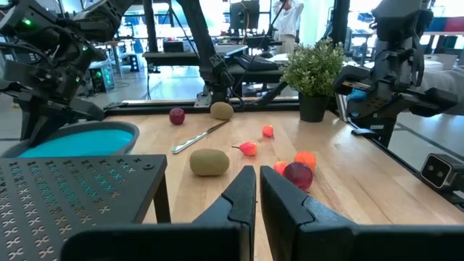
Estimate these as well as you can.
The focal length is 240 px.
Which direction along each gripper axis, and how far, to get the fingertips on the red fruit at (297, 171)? 8.7 centimeters to the right, 12.4 centimeters down and 22.4 centimeters forward
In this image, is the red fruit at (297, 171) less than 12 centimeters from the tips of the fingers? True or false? False
